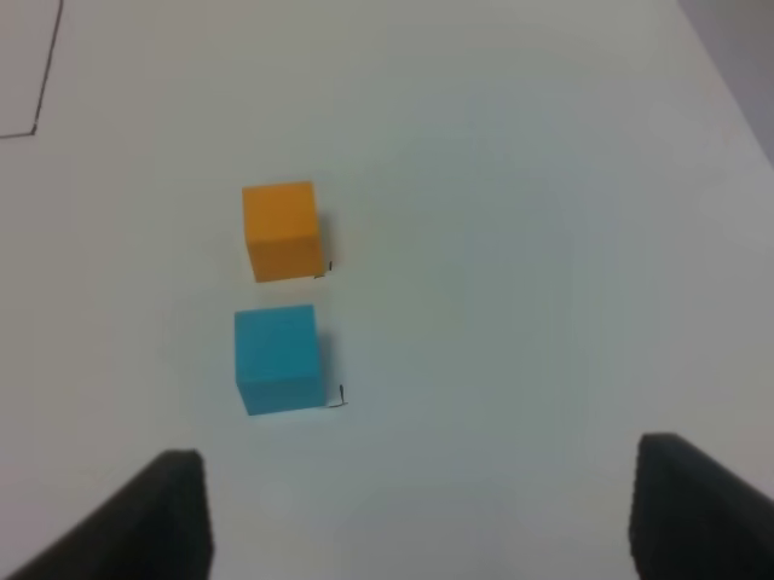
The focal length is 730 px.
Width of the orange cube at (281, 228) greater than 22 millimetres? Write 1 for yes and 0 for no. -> 1
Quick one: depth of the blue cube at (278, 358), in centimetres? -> roughly 36.0 centimetres
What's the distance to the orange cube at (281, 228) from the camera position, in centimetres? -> roughly 40.4 centimetres
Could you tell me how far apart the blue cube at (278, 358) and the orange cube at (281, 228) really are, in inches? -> roughly 3.2 inches
